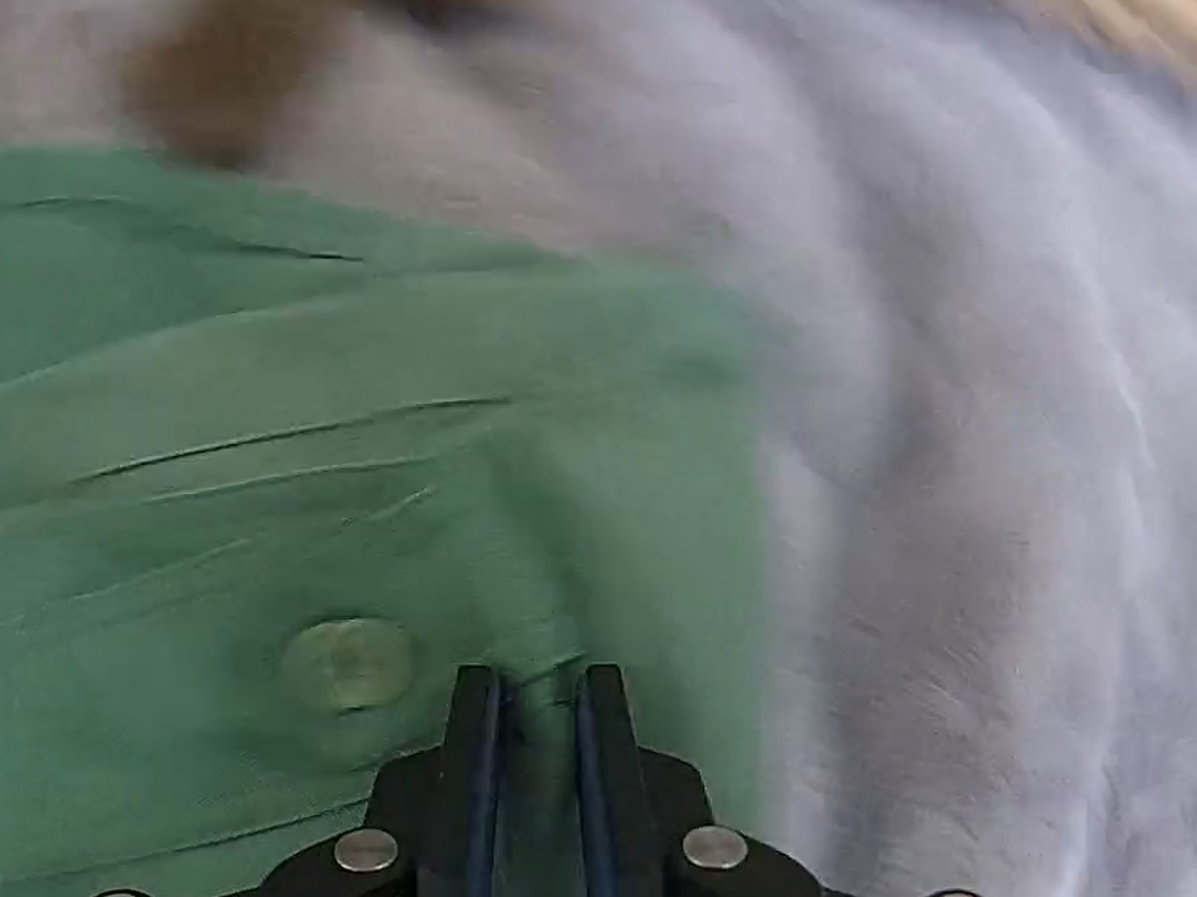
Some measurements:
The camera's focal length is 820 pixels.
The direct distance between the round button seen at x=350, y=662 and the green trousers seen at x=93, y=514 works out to six centimetres.
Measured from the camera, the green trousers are fourteen centimetres away.
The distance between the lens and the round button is thirteen centimetres.
